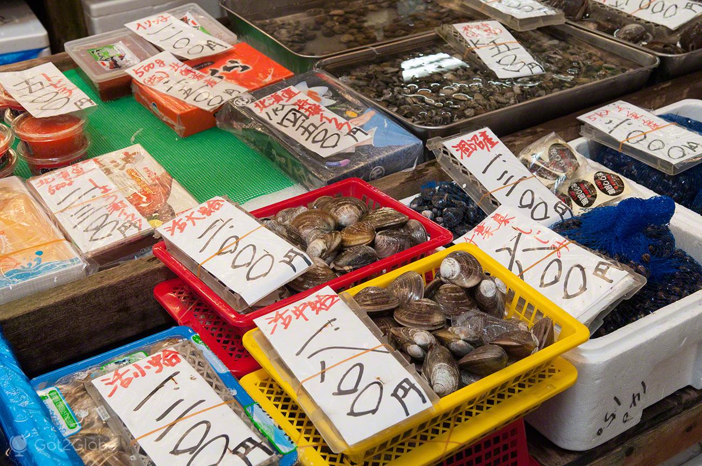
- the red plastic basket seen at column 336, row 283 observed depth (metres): 1.31
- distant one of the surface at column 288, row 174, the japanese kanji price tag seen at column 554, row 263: surface at column 288, row 174
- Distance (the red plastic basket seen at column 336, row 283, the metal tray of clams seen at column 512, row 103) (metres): 0.61
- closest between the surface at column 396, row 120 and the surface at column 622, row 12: surface at column 396, row 120
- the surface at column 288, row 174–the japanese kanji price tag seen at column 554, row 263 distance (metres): 0.51
